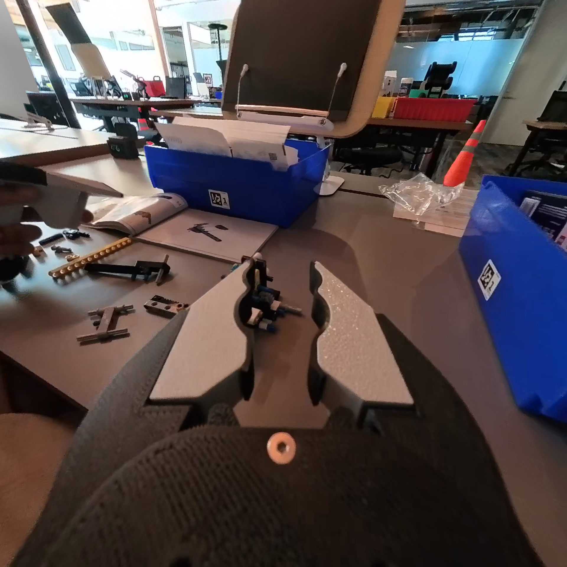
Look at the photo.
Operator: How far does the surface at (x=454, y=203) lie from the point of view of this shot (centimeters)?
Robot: 51.1 centimeters
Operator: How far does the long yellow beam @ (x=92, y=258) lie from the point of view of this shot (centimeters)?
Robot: 31.3 centimeters
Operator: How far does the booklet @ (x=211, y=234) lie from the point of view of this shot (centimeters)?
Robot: 37.0 centimeters
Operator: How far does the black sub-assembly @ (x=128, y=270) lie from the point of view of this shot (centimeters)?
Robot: 28.5 centimeters
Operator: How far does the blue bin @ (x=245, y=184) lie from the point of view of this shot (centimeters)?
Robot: 37.7 centimeters
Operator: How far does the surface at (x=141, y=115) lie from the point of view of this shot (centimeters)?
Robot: 214.5 centimeters
